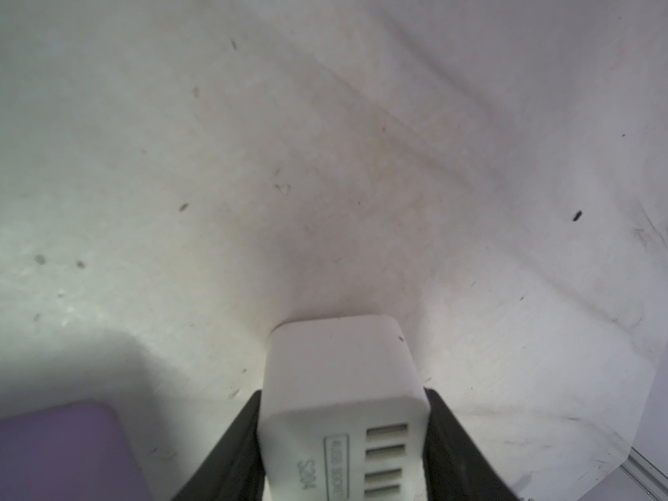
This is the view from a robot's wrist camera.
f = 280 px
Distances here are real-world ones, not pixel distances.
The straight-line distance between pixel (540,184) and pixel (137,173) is 0.141 m.
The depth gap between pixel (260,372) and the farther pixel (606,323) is 0.087 m.
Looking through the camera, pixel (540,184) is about 0.114 m away.
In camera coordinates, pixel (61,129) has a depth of 0.061 m.
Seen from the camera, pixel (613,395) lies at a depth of 0.270 m.
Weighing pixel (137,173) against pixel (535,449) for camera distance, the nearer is pixel (137,173).
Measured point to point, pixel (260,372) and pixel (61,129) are 0.085 m apart.
